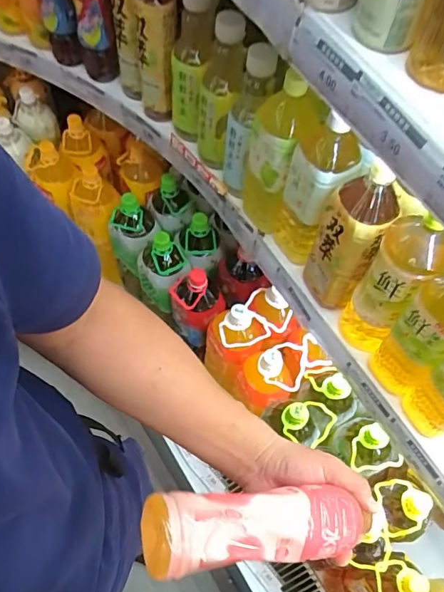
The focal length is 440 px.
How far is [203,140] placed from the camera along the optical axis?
35.77 inches

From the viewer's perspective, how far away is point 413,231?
1.869 ft

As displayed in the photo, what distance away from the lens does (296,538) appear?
303 millimetres

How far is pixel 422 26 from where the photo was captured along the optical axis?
0.517m

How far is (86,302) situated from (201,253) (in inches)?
27.05

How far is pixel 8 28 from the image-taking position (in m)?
1.142

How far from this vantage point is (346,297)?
27.88 inches

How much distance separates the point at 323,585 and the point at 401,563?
29.9cm

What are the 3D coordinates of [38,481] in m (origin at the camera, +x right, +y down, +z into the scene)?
(-0.128, 0.134, 0.282)

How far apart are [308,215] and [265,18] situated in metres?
0.221

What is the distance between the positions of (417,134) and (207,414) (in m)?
0.319

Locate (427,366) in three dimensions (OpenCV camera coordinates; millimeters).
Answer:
(264, 106, 567)

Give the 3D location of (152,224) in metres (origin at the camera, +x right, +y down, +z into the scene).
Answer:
(-0.153, -0.115, 1.069)

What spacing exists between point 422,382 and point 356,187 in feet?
0.865

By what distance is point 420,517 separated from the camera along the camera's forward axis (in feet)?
2.043

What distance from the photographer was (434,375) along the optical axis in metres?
0.559

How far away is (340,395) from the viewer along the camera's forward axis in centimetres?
74.6
